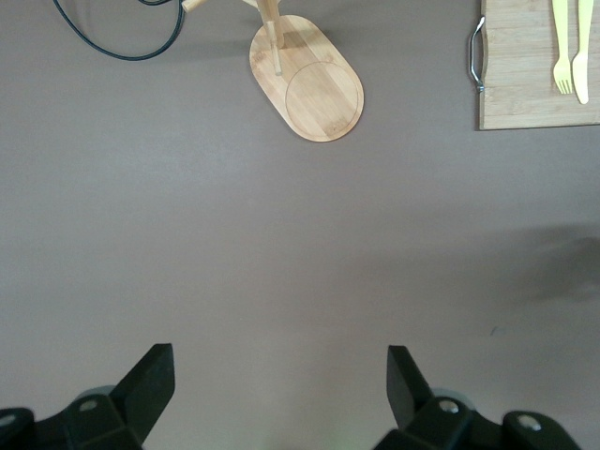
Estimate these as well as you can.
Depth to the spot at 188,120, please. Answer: Approx. 24.2 in.
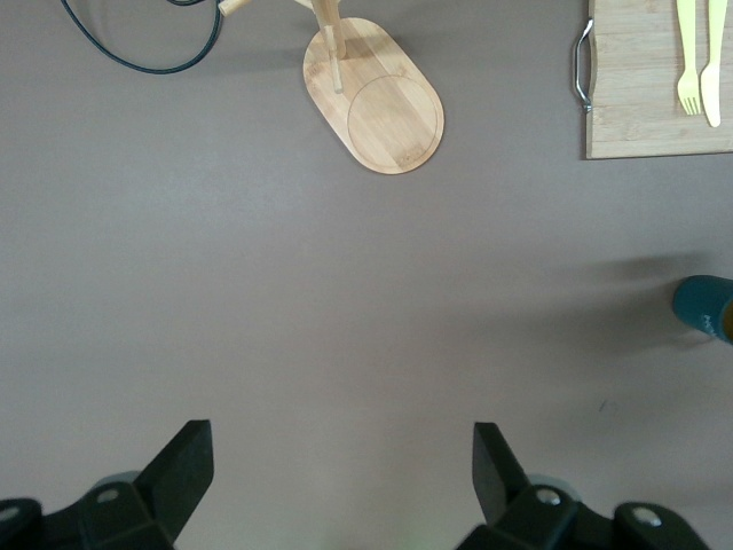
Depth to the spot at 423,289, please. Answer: Approx. 25.1 in.
